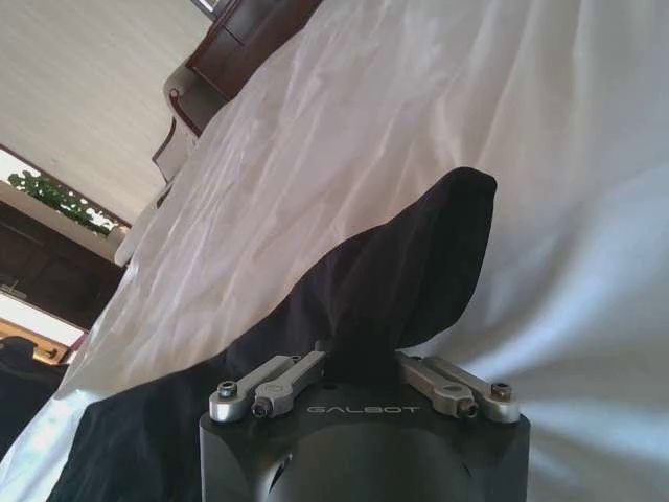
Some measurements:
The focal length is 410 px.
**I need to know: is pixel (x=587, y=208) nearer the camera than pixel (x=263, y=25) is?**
yes

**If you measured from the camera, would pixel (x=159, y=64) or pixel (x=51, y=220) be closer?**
Pixel (x=159, y=64) sits closer.

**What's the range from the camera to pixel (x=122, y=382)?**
Its depth is about 0.5 metres.

